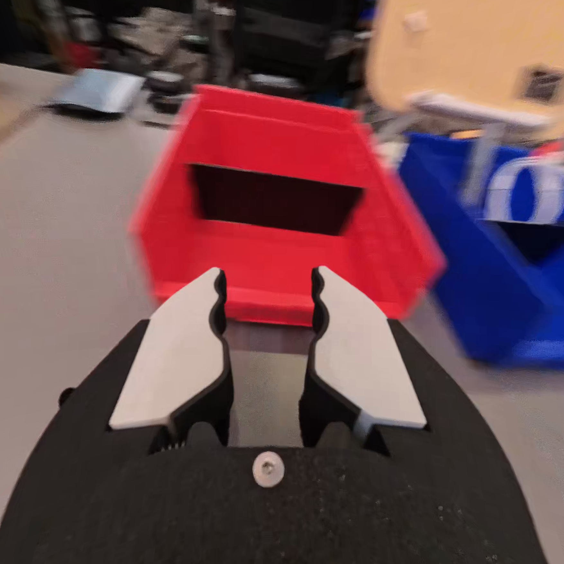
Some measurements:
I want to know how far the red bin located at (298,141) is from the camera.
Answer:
Close to 14.9 inches.
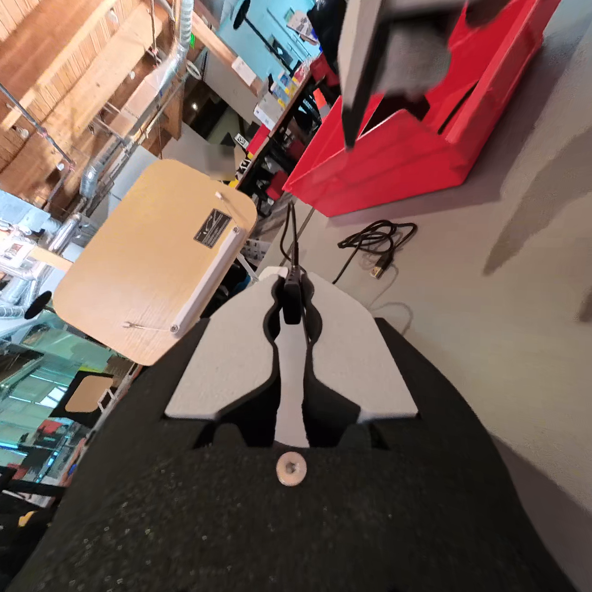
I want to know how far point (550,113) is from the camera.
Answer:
Close to 8.4 inches.
